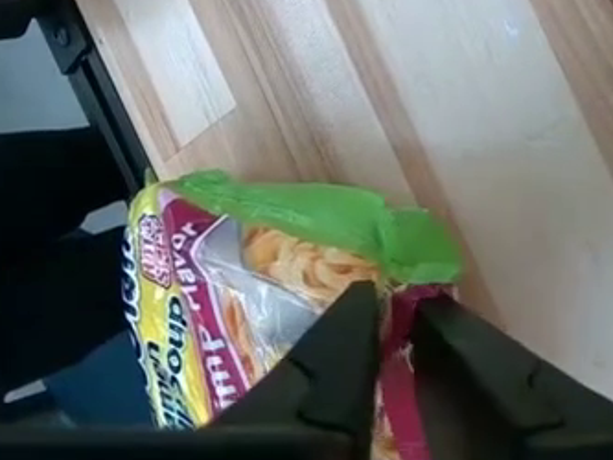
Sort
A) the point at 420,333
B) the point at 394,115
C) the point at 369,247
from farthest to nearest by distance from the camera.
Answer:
the point at 394,115, the point at 369,247, the point at 420,333

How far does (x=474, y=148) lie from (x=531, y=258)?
0.027 meters

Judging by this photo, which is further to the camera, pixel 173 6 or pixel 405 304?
pixel 173 6

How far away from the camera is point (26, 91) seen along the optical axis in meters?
1.852

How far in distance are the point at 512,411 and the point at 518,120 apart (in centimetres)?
7.2

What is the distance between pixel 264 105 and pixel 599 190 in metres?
0.091

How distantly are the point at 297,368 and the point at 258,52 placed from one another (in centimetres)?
10.9

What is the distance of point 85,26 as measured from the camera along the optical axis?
0.699 feet

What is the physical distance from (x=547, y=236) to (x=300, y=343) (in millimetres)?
67

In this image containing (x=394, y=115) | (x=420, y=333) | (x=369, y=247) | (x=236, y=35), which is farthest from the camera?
(x=236, y=35)

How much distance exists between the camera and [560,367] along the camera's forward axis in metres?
0.129

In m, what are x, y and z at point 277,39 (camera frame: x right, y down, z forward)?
(-0.007, -0.049, 0.153)

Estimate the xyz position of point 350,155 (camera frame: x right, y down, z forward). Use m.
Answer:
(0.011, -0.019, 0.150)

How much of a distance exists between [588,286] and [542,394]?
0.063 m

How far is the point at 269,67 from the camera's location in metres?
0.158

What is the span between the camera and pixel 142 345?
0.172 m

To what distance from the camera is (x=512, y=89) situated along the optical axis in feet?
0.380

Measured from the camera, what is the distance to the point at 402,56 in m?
0.130

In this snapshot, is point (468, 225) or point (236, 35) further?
point (236, 35)

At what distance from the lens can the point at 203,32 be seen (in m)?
0.171

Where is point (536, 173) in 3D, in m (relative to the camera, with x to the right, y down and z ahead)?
(0.047, -0.011, 0.118)

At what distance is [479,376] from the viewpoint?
0.226 feet
